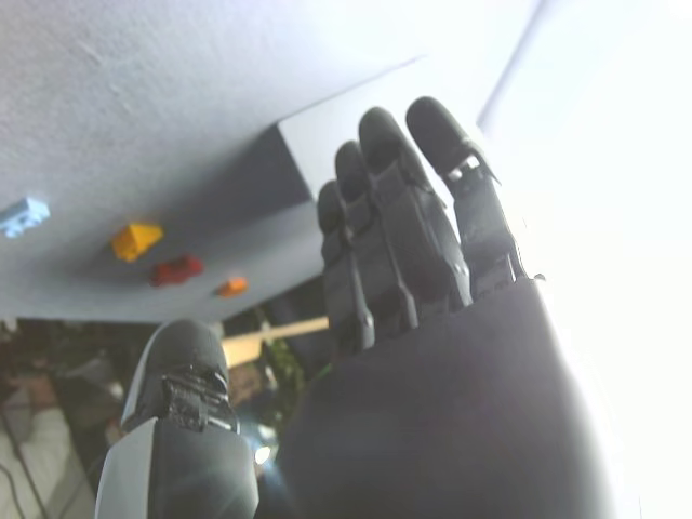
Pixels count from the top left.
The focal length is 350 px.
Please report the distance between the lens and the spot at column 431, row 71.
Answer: ~29.3 cm
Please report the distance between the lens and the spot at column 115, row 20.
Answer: ~16.4 cm
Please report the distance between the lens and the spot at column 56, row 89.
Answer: ~18.0 cm
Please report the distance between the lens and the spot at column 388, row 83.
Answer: ~29.0 cm
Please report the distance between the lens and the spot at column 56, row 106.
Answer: ~18.9 cm
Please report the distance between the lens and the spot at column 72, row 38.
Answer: ~16.2 cm
